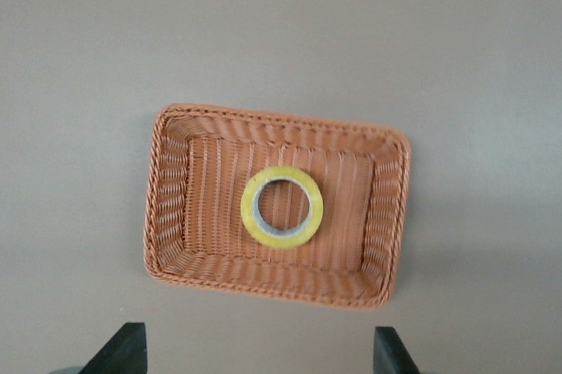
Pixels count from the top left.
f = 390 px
<question>How much more forward travel do the fingers need to be level with the tape located at (269, 236) (inches)? Number only.</question>
<answer>14.4</answer>
<question>Determine whether the gripper is lined up with the tape located at (269, 236) to a tolerance of 1.5in.</question>
<answer>Yes.</answer>
<question>How far left/right must the TCP travel to sit in line with the brown basket located at (207, 150) (inches)?</question>
<answer>left by 4.1</answer>
<question>How far in front of the end effector tip, along its axis, is the brown basket located at (207, 150) (inches)? Number only.</question>
<answer>16.5</answer>
<question>Is the brown basket located at (207, 150) higher or lower than the gripper's aim point in the wrist camera, and by what distance (inches)?</question>
<answer>up by 3.9</answer>
